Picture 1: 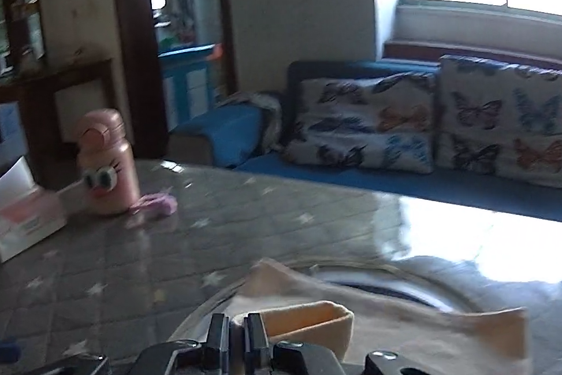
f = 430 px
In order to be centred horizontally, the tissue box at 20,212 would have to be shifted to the right.
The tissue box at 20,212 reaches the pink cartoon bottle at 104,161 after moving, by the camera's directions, 4.3 inches to the right, 3.0 inches up and 2.1 inches forward.
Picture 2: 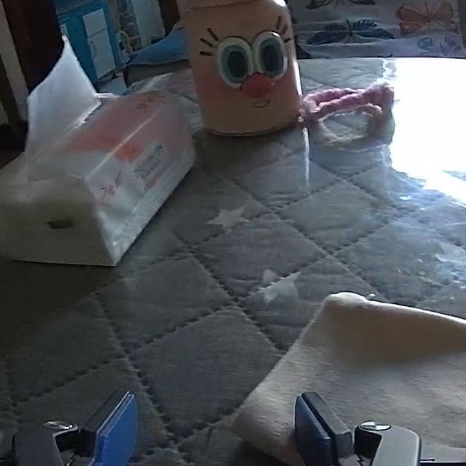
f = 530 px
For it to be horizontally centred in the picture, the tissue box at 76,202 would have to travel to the right.
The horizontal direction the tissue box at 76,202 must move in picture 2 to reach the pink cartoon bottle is right.
